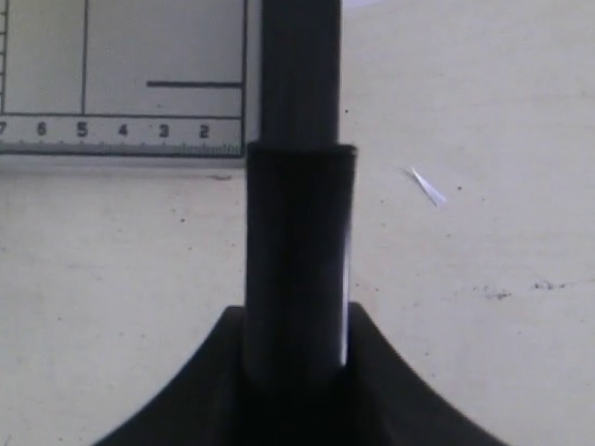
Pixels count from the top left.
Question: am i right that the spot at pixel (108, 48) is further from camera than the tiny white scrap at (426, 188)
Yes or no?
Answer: no

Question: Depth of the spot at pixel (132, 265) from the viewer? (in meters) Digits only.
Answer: 0.169

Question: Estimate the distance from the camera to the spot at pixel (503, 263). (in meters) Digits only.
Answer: 0.162

